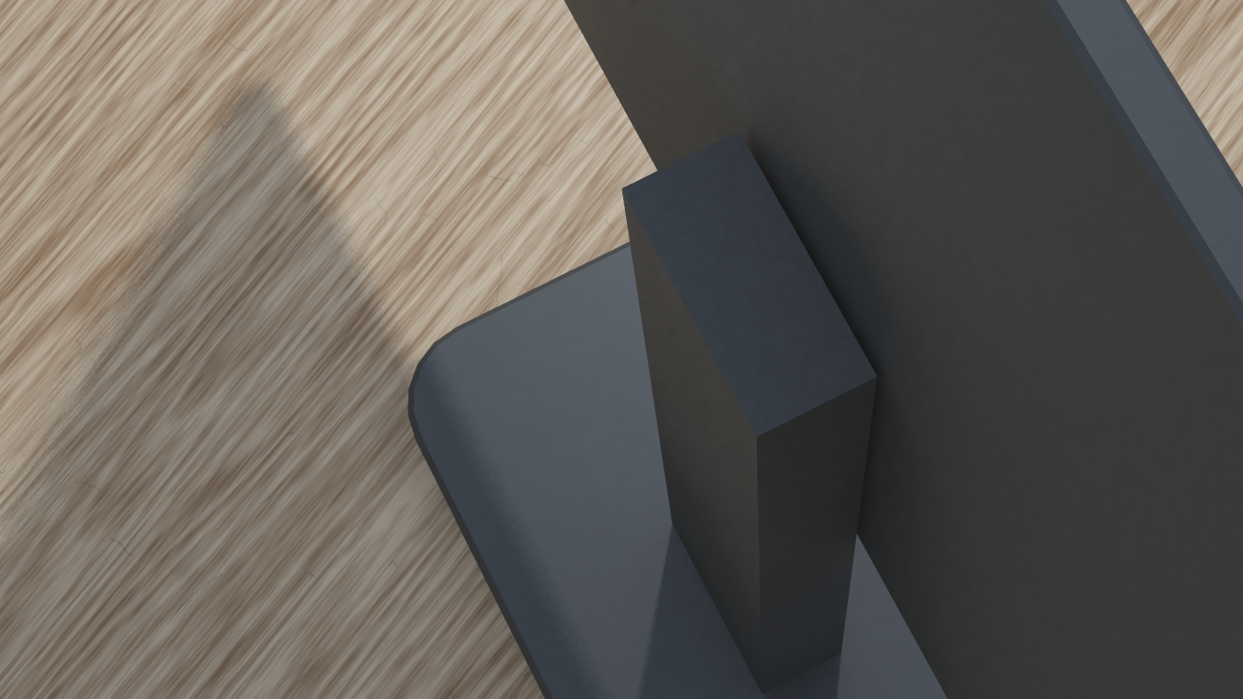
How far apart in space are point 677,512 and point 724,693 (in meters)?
0.057

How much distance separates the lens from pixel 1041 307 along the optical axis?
1.189ft

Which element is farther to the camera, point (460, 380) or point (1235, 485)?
point (460, 380)

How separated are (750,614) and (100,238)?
257 millimetres

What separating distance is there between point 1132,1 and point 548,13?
17.8 centimetres

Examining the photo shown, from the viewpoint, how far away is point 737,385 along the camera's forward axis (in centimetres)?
49.6

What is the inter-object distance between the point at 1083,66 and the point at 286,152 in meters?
0.545

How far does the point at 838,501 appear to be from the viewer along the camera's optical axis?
22.65 inches

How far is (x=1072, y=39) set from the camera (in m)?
0.295

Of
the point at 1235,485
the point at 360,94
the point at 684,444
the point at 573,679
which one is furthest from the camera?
the point at 360,94

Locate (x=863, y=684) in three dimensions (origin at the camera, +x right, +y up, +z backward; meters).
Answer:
(0.067, -0.093, -0.750)

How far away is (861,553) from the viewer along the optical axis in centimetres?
76.1

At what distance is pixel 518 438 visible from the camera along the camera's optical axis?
77.6 centimetres

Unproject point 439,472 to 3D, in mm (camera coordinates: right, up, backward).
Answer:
(-52, -35, -774)

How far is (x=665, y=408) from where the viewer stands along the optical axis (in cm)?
62.8

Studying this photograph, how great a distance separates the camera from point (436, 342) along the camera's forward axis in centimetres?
78.8

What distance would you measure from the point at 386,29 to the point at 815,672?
0.240 meters

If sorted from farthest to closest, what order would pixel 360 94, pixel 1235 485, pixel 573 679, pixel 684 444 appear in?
pixel 360 94 → pixel 573 679 → pixel 684 444 → pixel 1235 485

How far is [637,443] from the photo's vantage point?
774 mm

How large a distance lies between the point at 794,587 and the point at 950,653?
66 mm

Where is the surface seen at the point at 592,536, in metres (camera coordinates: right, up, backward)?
(-0.008, -0.053, -0.766)

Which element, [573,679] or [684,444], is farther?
[573,679]
